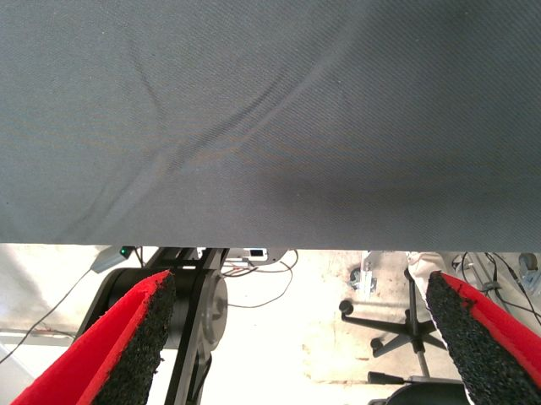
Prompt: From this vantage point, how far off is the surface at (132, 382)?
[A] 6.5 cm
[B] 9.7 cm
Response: A

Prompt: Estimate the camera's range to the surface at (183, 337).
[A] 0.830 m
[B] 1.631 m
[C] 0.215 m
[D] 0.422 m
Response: D

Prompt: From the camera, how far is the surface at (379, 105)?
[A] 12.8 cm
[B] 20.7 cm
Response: A

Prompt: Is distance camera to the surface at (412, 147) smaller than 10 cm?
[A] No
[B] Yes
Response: A

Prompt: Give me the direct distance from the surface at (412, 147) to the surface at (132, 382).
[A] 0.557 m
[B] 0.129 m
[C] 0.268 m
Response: B

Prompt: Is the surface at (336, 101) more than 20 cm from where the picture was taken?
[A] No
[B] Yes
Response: A

